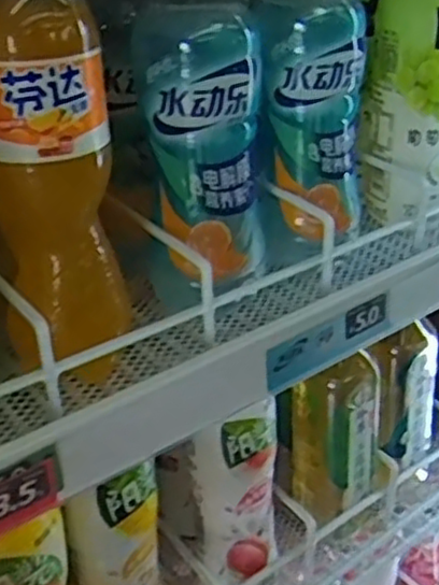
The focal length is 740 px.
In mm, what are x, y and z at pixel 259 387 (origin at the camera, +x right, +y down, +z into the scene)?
(23, 52, 418)

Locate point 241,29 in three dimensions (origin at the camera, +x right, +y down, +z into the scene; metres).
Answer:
(0.012, -0.142, 0.387)

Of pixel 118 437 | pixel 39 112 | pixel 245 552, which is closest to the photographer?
pixel 39 112

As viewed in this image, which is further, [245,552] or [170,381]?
[245,552]

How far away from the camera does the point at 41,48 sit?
0.325 metres

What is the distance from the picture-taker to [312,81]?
0.424m

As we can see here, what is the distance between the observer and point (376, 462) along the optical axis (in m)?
0.605

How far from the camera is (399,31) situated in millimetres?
468

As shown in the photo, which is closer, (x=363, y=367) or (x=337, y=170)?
(x=337, y=170)

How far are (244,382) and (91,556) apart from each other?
165mm

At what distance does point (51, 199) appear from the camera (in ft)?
1.177

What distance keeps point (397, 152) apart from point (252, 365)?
0.207 meters

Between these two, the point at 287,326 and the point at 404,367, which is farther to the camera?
the point at 404,367

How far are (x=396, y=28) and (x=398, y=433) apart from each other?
33.1 cm

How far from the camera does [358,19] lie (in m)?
0.426

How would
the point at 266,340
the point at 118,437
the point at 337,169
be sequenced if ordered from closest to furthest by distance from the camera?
the point at 118,437 < the point at 266,340 < the point at 337,169

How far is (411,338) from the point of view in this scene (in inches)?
23.86

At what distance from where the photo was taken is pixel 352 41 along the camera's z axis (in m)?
0.430

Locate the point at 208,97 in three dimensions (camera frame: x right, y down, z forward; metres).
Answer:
(-0.006, -0.102, 0.379)

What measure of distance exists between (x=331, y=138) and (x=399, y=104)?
75 millimetres

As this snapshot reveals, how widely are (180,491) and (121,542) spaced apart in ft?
0.435

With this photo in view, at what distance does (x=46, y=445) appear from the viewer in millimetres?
343

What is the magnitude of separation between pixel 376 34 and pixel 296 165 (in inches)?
4.63
